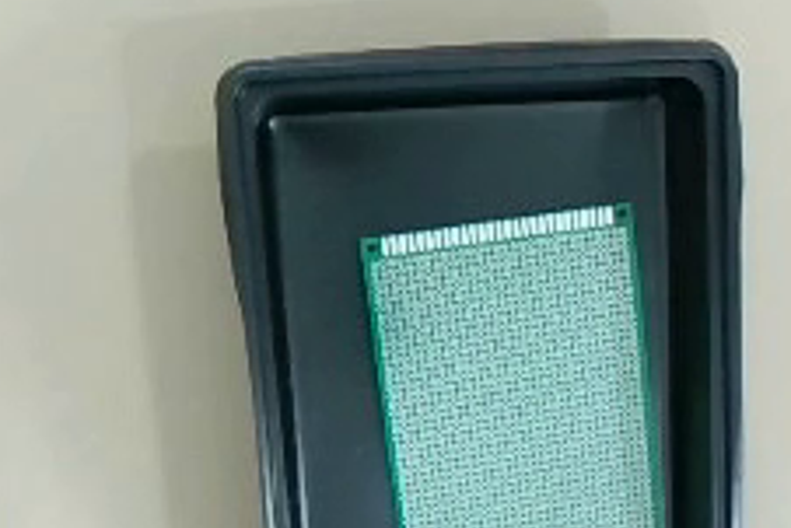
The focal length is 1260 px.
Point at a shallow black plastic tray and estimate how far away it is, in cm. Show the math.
Position in the image: (348, 152)
Edges: (256, 405), (735, 375)
Size in the image = √((735 − 256)² + (405 − 375)²) = 480 px
Real size ≈ 13.2 cm
Depth = focal length × real size / size in the image = 1260 × 13.2 / 480 = 34.6 cm
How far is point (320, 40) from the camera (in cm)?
34.0
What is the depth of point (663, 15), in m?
0.349
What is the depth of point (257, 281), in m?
0.318
